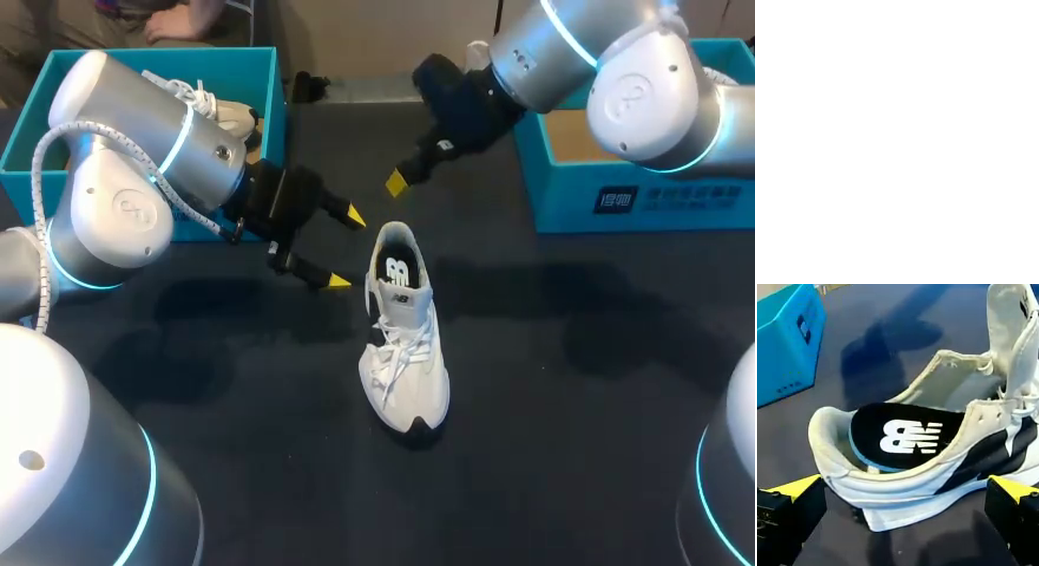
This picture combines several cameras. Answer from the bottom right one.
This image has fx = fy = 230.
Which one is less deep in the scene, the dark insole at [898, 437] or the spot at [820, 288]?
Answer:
the dark insole at [898, 437]
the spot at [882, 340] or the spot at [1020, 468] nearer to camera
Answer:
the spot at [1020, 468]
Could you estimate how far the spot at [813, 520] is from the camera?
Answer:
approximately 9.3cm
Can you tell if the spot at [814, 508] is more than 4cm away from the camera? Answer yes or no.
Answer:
yes
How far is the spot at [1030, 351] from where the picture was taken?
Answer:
approximately 9.6cm
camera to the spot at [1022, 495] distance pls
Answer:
approximately 7.7cm
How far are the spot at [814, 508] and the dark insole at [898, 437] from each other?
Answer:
approximately 8.6cm
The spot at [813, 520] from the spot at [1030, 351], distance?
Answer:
approximately 13.3cm
